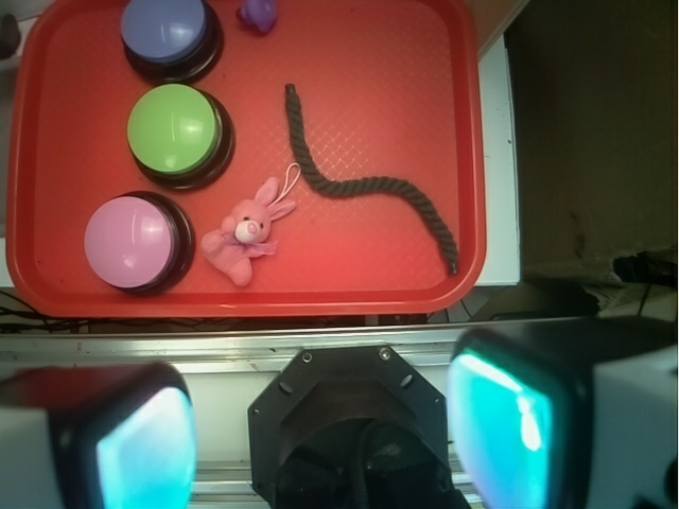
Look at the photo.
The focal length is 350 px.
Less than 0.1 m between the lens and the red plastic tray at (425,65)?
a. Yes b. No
b. No
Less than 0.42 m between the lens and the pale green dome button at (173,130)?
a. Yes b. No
a. Yes
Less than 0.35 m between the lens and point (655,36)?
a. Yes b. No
a. Yes
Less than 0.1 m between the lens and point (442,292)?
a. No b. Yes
a. No
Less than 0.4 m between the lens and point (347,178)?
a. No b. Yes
b. Yes
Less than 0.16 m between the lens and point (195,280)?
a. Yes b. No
b. No
